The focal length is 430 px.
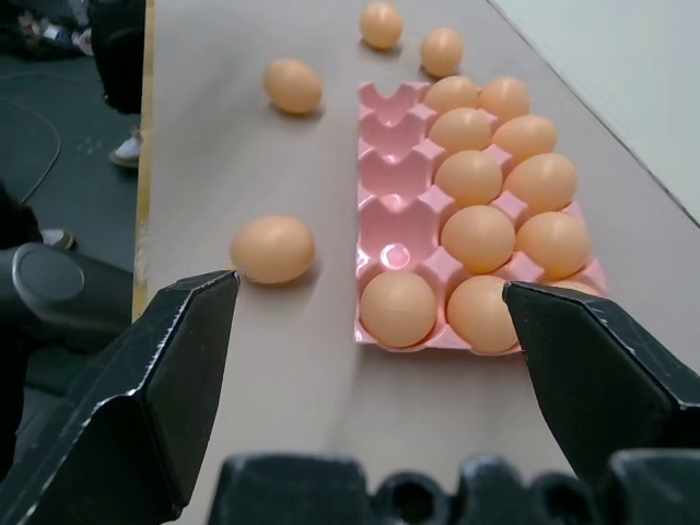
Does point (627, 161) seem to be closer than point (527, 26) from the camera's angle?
Yes

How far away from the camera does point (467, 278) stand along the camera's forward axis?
235 millimetres

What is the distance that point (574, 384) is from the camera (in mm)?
77

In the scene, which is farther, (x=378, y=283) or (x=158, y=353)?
(x=378, y=283)

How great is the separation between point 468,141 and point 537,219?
72 mm

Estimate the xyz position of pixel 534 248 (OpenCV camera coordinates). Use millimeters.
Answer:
(105, -6, 239)

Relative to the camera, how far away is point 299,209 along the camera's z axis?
296 mm

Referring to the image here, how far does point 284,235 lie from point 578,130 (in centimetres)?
27.6

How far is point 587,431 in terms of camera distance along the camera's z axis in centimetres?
7.4

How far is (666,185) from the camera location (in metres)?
0.32

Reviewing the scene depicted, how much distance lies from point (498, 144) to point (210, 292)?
0.27m

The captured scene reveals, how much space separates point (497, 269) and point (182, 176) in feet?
0.73

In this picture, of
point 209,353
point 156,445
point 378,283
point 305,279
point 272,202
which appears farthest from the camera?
point 272,202

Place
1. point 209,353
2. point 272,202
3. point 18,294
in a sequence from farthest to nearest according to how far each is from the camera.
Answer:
point 18,294, point 272,202, point 209,353

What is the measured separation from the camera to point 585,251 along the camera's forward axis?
0.771ft

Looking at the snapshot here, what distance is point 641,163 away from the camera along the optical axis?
34.0cm

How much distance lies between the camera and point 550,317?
0.276ft

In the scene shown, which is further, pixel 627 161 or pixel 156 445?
pixel 627 161

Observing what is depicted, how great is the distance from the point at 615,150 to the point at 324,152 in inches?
9.25

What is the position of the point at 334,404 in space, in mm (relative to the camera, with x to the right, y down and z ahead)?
(-5, 72, 216)

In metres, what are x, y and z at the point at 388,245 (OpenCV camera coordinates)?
(0.026, -0.009, 0.257)

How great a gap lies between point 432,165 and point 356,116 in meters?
0.11

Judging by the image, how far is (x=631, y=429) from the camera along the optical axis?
64 millimetres
